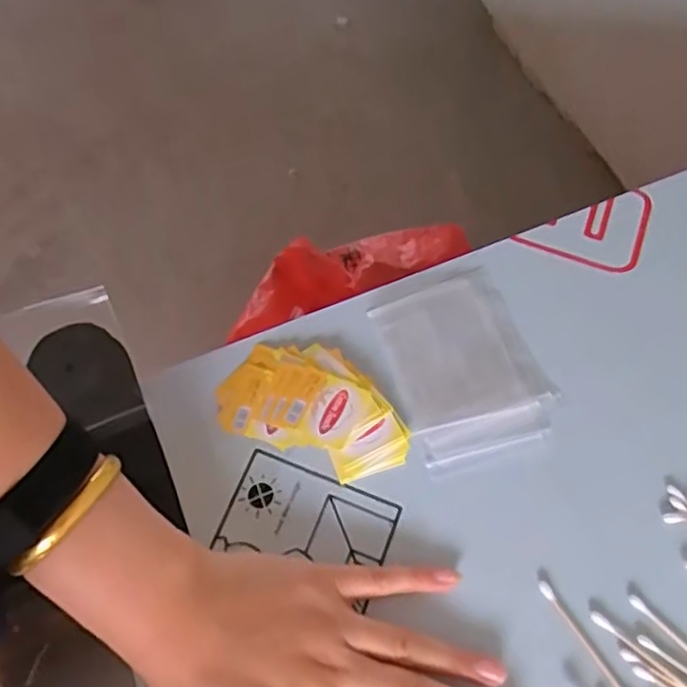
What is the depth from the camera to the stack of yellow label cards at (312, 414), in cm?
39.2
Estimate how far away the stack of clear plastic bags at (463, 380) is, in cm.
40.2
